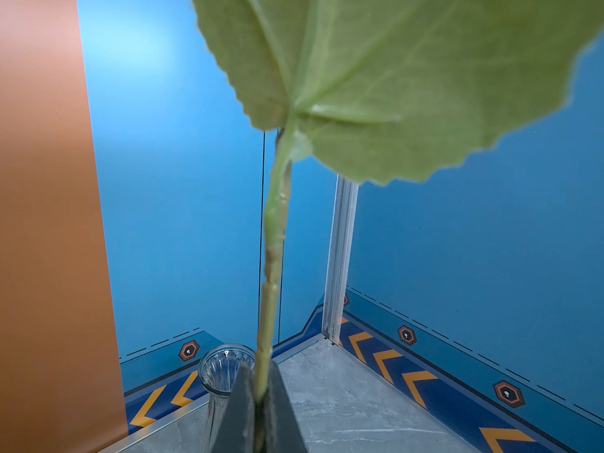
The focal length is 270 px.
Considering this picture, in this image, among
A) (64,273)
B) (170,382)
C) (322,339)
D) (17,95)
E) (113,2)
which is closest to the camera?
(17,95)

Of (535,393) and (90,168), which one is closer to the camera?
(90,168)

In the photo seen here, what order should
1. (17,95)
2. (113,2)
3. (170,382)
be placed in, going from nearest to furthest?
1. (17,95)
2. (113,2)
3. (170,382)

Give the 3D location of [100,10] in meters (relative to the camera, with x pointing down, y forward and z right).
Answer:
(-0.283, 0.333, -0.282)

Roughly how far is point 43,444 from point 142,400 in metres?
0.160

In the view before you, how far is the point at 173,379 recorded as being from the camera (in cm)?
55.5

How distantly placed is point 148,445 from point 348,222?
66.1cm

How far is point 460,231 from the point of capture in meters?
0.621

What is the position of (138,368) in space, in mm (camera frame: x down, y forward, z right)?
(264, 495, -324)

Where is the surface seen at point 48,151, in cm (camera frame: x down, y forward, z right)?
(-9.9, 32.6, -35.5)

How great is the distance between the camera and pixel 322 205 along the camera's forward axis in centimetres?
76.5

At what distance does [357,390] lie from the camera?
2.248 feet

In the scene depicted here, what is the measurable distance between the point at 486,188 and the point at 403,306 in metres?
0.315

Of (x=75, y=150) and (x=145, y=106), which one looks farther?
(x=145, y=106)

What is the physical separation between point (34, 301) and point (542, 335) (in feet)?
2.783

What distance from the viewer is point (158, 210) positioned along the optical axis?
0.453m

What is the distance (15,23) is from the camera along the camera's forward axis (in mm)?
277

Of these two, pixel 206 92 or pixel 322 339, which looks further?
pixel 322 339

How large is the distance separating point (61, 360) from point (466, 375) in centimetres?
79.3

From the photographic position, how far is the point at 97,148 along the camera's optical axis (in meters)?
0.367

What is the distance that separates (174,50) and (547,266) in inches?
28.14

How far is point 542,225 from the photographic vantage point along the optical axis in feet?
1.748

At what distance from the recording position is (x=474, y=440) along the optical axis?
0.658m
